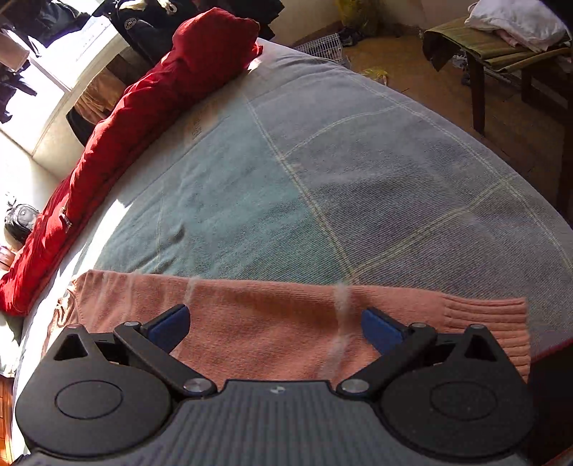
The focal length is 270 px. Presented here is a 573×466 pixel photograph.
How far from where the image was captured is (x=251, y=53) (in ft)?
1.581

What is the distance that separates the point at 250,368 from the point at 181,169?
337 millimetres

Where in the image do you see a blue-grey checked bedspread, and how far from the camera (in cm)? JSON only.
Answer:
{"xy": [322, 172], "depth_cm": 22.7}

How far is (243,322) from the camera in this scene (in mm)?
184

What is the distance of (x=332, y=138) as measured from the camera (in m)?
0.244

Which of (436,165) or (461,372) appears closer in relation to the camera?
(461,372)

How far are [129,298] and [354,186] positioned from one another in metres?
0.277

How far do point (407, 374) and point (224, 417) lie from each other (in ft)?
0.149

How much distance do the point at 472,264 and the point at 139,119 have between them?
0.674m

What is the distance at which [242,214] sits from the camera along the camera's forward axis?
0.253 m

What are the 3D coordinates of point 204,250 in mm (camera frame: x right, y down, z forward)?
(-73, 3, 258)

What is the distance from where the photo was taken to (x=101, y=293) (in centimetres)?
33.5

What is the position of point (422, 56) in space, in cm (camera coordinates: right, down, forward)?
(76.2, -100.3, 98.2)

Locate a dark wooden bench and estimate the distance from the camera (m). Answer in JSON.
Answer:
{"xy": [477, 98], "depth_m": 0.569}

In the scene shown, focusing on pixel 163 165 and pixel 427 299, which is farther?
pixel 163 165

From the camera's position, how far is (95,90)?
1174 mm

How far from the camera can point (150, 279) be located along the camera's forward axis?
27.8cm

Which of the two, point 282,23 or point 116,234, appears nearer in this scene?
point 116,234

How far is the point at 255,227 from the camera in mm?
234
